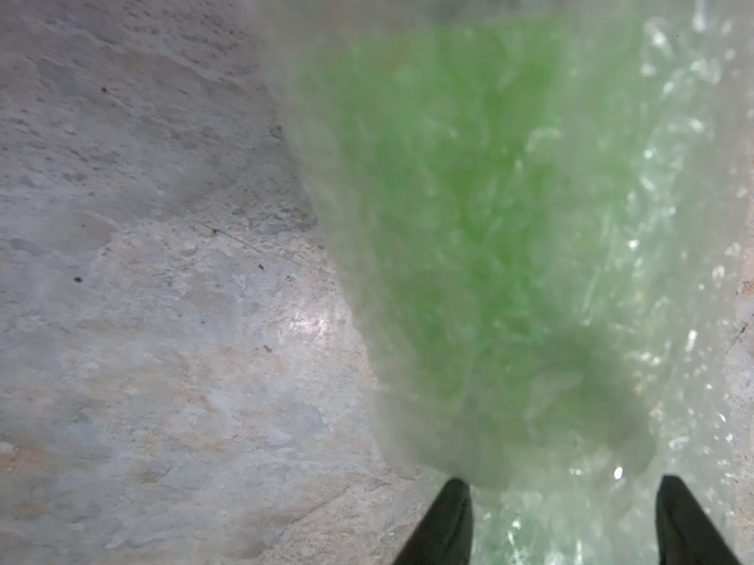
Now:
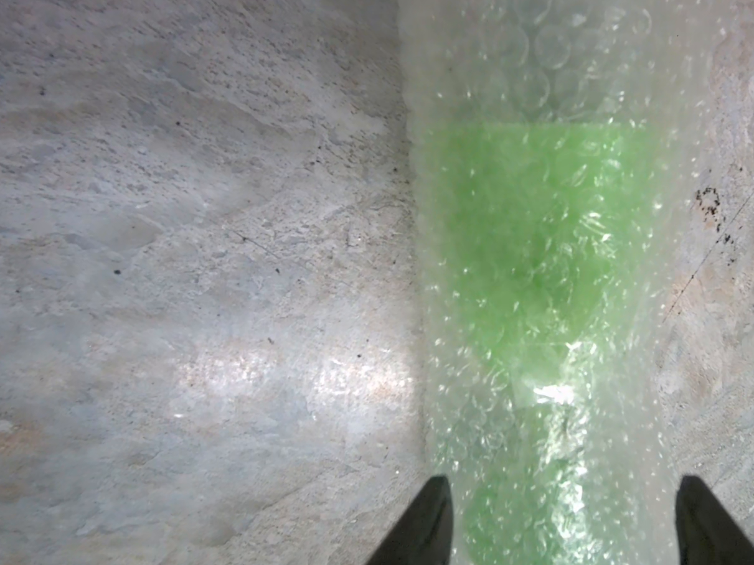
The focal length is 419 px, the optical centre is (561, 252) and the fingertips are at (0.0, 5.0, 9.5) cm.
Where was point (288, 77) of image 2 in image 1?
[229, 11]
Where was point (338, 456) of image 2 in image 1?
[365, 469]
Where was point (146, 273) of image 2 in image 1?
[110, 279]
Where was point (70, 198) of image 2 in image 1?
[3, 196]
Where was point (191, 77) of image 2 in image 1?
[106, 24]
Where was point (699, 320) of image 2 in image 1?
out of view
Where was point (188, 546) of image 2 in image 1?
[220, 558]
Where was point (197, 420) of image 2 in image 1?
[202, 436]
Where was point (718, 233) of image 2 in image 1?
out of view
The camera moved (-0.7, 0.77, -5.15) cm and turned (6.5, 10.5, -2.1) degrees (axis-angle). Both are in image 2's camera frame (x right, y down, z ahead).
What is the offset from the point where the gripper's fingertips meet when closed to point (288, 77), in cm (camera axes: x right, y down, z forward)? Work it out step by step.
Same point in image 1: (229, 11)
Lens distortion: small
With the camera's turn undone = (229, 11) rotated by (-6.5, -10.5, 2.1) degrees = (120, 20)
Shift in x = 120 - 288 = -168 px
Pixels from centre = 120 - 561 = -441 px
Depth = (focal length × move right - pixels from centre × move ahead) / shift = (419 × (-0.7) - (-441) × (-5.15)) / (-168) = (-293.3 - 2271.15) / (-168) = -2564.45 / (-168) = 15.3 cm
Right of the camera ≈ -10.0 cm
Down from the camera ≈ -6.0 cm
Offset = (right, down, depth) - fingertips = (-10.0, -6.0, 15.3) - (0.0, 5.0, 9.5) = (-10.0, -11.0, 5.8) cm
Between the fingers? no
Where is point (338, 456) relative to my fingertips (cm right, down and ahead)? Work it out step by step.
Same point in image 1: (365, 469)
Lens distortion: small
With the camera's turn undone = (365, 469) rotated by (-6.5, -10.5, 2.1) degrees = (230, 555)
Shift in x = 230 - 338 = -108 px
Pixels from centre = 230 - 561 = -331 px
Depth = (focal length × move right - pixels from centre × move ahead) / shift = (419 × (-0.7) - (-331) × (-5.15)) / (-108) = (-293.3 - 1704.65) / (-108) = -1997.95 / (-108) = 18.5 cm
Right of the camera ≈ -9.9 cm
Down from the camera ≈ 8.4 cm
Offset = (right, down, depth) - fingertips = (-9.9, 8.4, 18.5) - (0.0, 5.0, 9.5) = (-9.9, 3.4, 9.0) cm
Between the fingers? no
